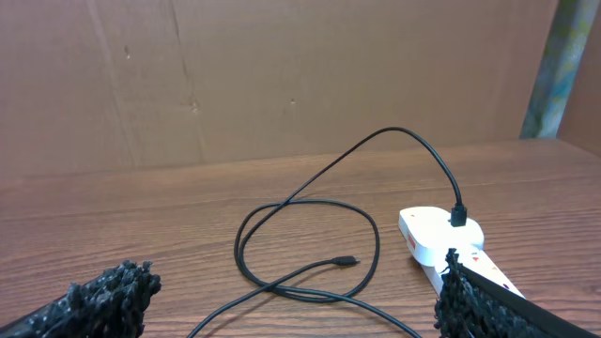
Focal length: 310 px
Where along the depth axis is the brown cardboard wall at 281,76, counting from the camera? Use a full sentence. Looking through the camera, the brown cardboard wall at 281,76 is about 57.5 centimeters away.
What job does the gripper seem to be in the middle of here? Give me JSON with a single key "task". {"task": "handling a black cable and a white connector piece"}
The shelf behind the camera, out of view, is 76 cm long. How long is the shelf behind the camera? The shelf behind the camera is 76 cm long.
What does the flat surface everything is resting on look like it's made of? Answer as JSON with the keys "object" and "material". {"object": "tabletop", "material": "wood or wood-look laminate"}
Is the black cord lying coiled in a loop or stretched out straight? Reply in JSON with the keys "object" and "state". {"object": "black cord", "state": "coiled in a loop"}
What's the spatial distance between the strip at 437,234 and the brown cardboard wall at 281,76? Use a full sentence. From the strip at 437,234 to the brown cardboard wall at 281,76 it is 40.0 centimeters.
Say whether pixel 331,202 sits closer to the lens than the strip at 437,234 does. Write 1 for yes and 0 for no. 0
